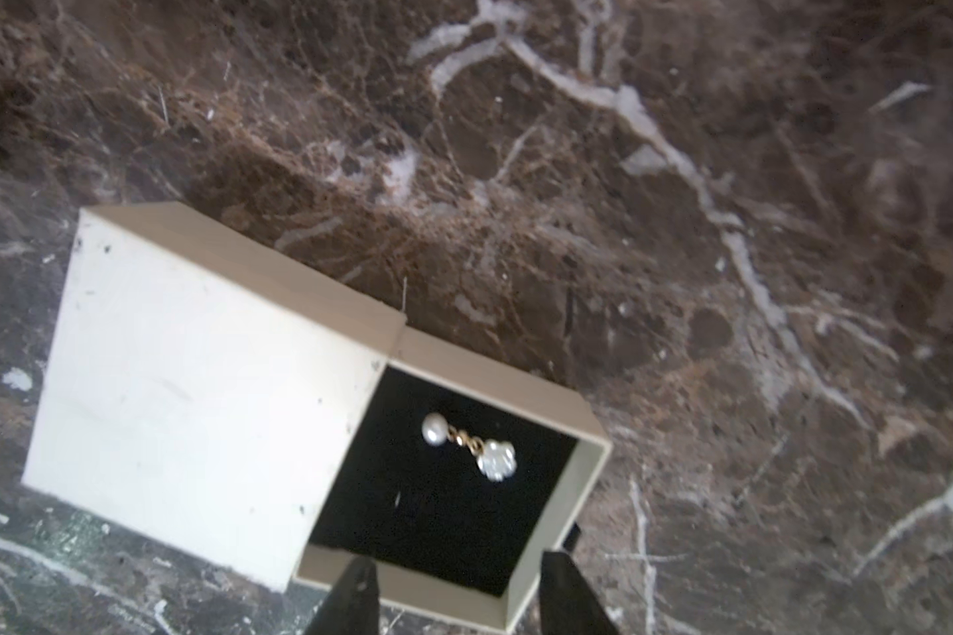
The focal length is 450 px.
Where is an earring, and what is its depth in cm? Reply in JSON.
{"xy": [493, 451], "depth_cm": 14.0}
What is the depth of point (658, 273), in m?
0.147
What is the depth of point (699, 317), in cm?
15.2
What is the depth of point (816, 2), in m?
0.126
